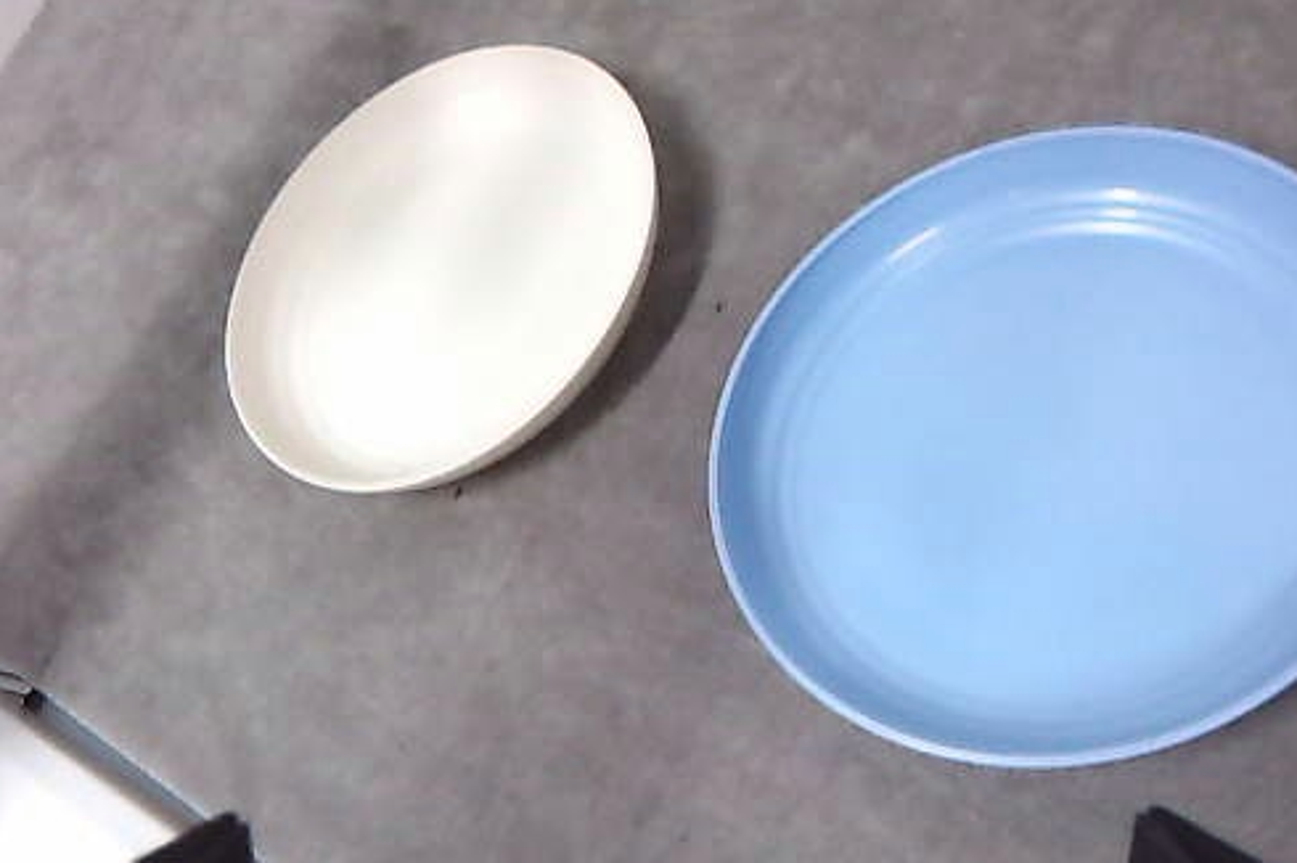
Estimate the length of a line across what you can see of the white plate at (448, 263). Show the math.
Real size ~ 20.0 cm
Opposite edges: (264, 455), (629, 90)
Size in pixels = sqrt((629 - 264)**2 + (455 - 90)**2) = 516 px
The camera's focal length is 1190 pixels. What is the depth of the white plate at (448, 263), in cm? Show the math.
Depth = focal length * real size / size in pixels = 1190 * 20.0 / 516 = 46.1 cm
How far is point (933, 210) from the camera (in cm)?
38.9
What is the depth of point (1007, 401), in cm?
36.7
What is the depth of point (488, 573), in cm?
43.8
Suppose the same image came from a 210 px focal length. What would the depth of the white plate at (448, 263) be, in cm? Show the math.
Depth = focal length * real size / size in pixels = 210 * 20.0 / 516 = 8.1 cm
